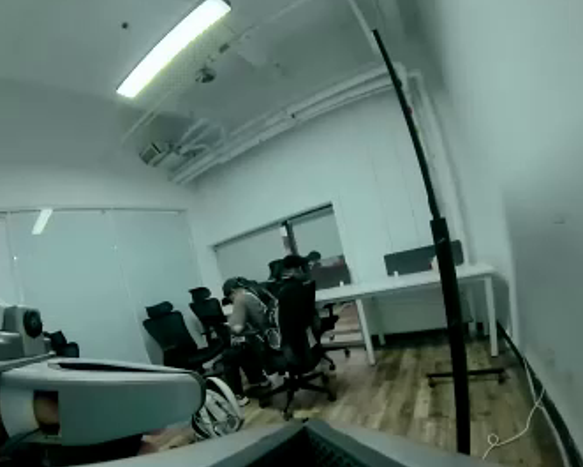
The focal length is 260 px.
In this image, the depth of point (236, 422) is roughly 63.2 inches.
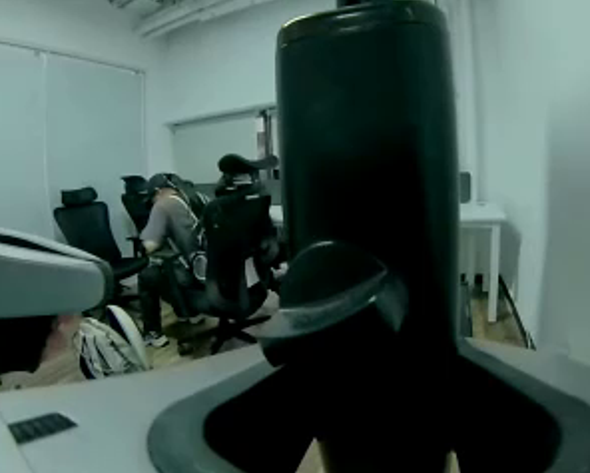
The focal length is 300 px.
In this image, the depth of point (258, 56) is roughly 112.1 inches.
